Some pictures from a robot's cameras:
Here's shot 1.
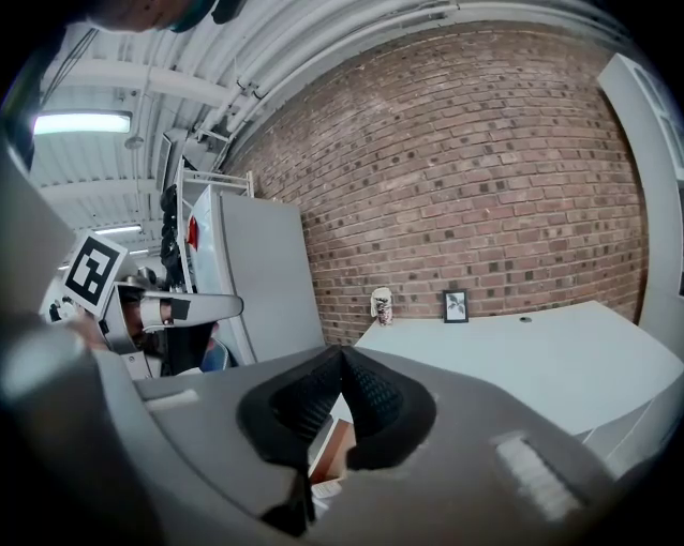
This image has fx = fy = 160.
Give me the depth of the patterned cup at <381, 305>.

roughly 75 cm

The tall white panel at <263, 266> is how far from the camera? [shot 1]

roughly 73 cm

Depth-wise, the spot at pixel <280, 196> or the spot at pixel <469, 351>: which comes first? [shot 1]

the spot at pixel <469, 351>

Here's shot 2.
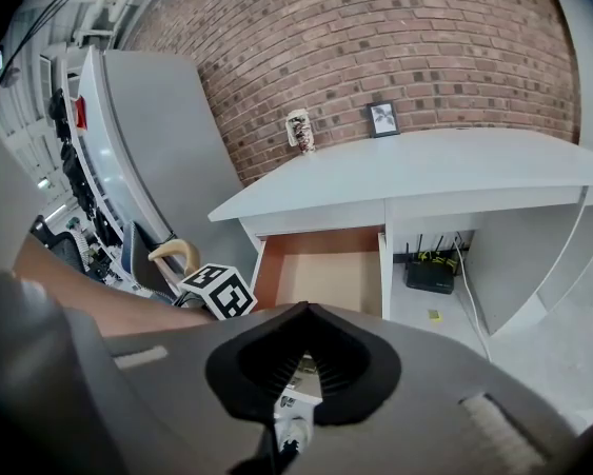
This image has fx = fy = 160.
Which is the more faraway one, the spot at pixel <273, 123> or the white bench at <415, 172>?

the spot at pixel <273, 123>

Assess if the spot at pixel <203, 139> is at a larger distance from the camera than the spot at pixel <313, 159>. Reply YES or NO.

YES

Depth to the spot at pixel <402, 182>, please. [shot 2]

roughly 16 cm

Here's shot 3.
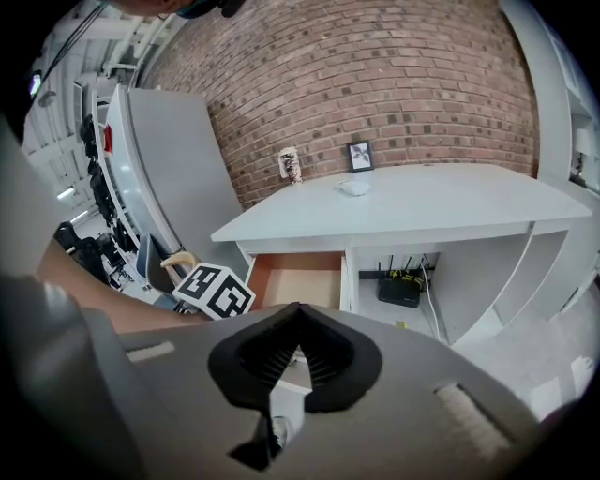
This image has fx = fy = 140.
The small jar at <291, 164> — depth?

roughly 65 cm

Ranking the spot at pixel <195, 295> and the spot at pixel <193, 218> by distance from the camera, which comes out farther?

the spot at pixel <193, 218>

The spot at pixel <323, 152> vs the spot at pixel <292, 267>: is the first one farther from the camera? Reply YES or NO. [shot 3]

YES

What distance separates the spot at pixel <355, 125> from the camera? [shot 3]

roughly 55 cm

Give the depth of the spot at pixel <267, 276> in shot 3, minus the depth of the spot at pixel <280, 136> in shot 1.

-51 cm

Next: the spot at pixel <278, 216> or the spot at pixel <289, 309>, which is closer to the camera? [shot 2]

the spot at pixel <289, 309>

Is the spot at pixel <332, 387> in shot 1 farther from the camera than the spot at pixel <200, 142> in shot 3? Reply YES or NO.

NO

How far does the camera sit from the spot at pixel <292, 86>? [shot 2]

roughly 55 cm

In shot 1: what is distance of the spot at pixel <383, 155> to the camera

roughly 70 cm

